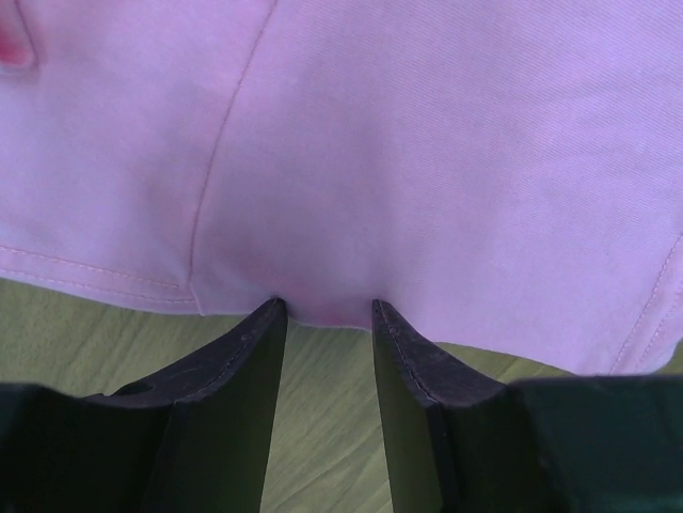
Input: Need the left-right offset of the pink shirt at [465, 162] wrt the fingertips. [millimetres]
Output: 42 millimetres to the right
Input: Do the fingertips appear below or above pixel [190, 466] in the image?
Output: above
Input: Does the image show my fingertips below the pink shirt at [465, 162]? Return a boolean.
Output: true
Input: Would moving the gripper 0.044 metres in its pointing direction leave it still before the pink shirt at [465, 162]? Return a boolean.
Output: false
